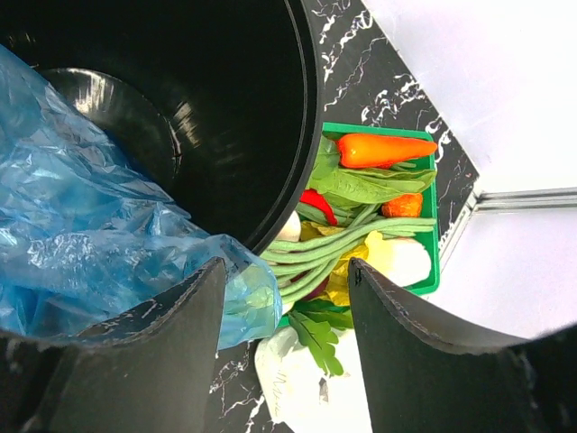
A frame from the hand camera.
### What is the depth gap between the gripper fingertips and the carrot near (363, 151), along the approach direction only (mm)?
282 mm.

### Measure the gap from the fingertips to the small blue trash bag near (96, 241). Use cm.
7.7 cm.

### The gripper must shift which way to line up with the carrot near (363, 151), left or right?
Right.

